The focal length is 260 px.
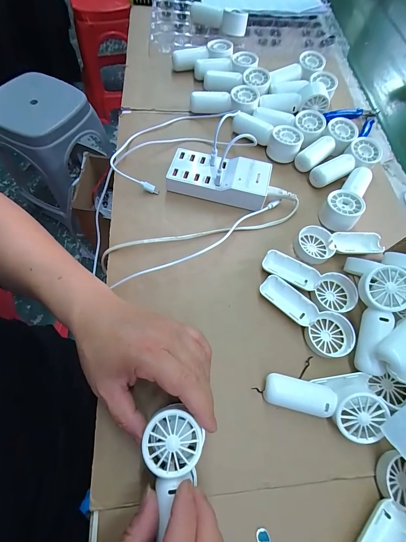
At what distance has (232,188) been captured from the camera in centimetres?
34.1

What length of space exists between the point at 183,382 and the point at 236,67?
51.1 cm

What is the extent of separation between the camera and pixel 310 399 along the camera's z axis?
254mm

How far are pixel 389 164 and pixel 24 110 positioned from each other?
102.8 centimetres

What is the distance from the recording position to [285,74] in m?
0.47

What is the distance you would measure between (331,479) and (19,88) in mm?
1206

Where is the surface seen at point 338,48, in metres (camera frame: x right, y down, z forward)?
(0.275, -0.451, 0.536)

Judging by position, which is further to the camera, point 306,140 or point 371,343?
point 306,140

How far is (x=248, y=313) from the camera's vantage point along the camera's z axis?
0.31 m

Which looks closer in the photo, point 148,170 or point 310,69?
point 148,170

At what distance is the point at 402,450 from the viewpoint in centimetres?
22.0

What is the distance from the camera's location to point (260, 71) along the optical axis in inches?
17.71

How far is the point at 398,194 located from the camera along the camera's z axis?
0.40m

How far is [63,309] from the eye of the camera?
0.803 ft

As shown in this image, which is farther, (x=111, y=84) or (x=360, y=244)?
(x=111, y=84)

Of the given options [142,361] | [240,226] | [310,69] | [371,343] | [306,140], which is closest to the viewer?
[142,361]

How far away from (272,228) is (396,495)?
0.963 ft

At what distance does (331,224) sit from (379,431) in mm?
234

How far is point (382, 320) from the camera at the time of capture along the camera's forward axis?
267mm

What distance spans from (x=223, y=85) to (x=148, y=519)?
561mm

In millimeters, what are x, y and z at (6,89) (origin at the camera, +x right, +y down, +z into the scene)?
(-635, -585, 856)

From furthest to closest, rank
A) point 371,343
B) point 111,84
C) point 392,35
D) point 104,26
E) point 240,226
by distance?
point 111,84 > point 104,26 > point 392,35 > point 240,226 > point 371,343

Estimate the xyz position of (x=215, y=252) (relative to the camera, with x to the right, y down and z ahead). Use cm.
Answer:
(1.6, -2.4, 33.3)
